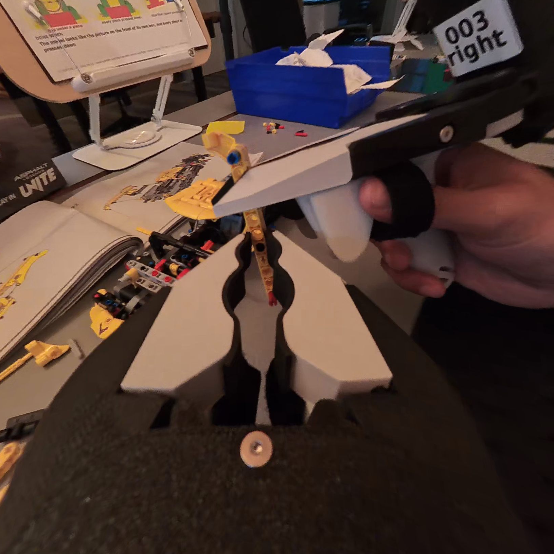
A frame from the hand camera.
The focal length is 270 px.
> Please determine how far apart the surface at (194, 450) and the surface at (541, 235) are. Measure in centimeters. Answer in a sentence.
distance from the surface at (194, 450) to the surface at (541, 235) is roughly 16.1 centimeters
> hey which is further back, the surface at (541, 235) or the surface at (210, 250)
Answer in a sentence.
Looking at the surface at (541, 235) and the surface at (210, 250), the one further back is the surface at (210, 250).
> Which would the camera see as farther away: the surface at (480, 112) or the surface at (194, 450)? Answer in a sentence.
Of the surface at (480, 112) and the surface at (194, 450), the more distant from the viewpoint is the surface at (480, 112).
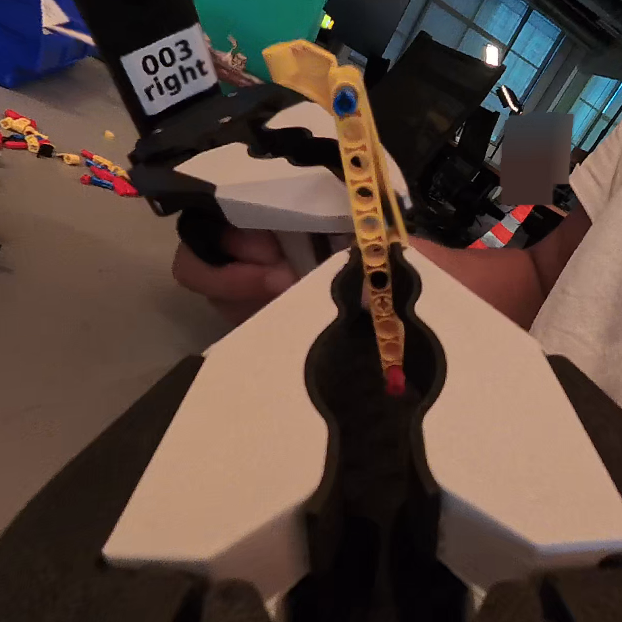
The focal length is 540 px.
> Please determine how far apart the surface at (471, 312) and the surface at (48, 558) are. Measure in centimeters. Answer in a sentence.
distance from the surface at (471, 312) to the surface at (48, 558) is roughly 7.6 centimeters
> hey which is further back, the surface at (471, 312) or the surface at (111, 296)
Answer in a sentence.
Looking at the surface at (471, 312) and the surface at (111, 296), the one further back is the surface at (111, 296).
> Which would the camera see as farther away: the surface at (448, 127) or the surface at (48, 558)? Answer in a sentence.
Of the surface at (448, 127) and the surface at (48, 558), the more distant from the viewpoint is the surface at (448, 127).
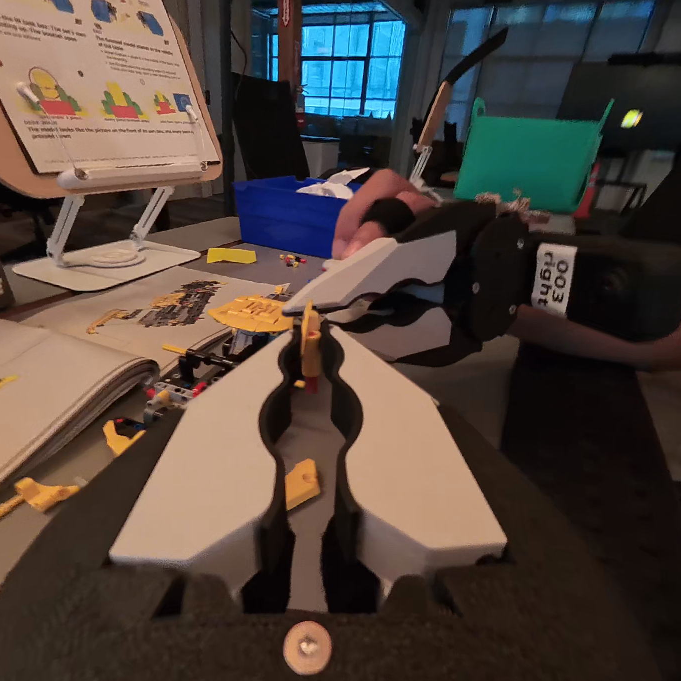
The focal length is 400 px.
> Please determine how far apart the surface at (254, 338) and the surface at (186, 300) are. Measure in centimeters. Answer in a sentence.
distance from the surface at (254, 338) to the surface at (186, 300) is roughly 20.6 centimeters
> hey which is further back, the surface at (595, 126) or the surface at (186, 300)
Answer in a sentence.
Looking at the surface at (595, 126) and the surface at (186, 300), the one further back is the surface at (595, 126).
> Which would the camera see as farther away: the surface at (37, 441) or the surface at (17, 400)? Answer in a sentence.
Of the surface at (37, 441) and the surface at (17, 400), the more distant from the viewpoint is the surface at (17, 400).
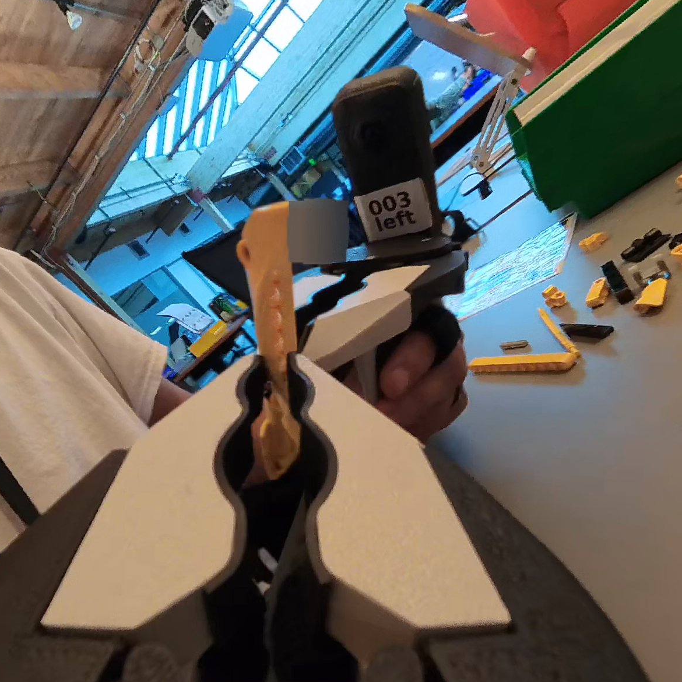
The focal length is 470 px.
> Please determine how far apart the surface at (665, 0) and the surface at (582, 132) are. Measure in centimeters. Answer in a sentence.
distance from the surface at (665, 0) to the surface at (582, 132) is roughly 23.0 centimeters
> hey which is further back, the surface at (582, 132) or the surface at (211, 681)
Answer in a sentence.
Looking at the surface at (582, 132) and the surface at (211, 681), the one further back is the surface at (582, 132).
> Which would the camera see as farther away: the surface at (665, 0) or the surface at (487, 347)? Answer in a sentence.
Of the surface at (665, 0) and the surface at (487, 347), the more distant from the viewpoint is the surface at (665, 0).
